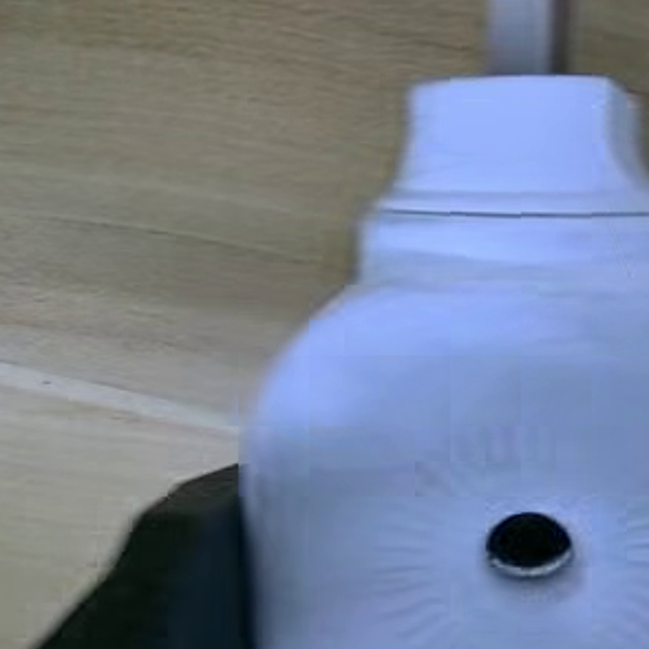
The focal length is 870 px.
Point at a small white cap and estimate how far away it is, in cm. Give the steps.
Position in the image: (522, 142)
Endpoints: (533, 76), (533, 213)
Size in pixels = 213 - 76 = 137 px
True size ≈ 1.4 cm
Depth = focal length · true size / size in pixels = 870 · 1.4 / 137 = 8.9 cm
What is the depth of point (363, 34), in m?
0.109
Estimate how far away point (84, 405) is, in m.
0.129
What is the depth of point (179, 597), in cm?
7.3
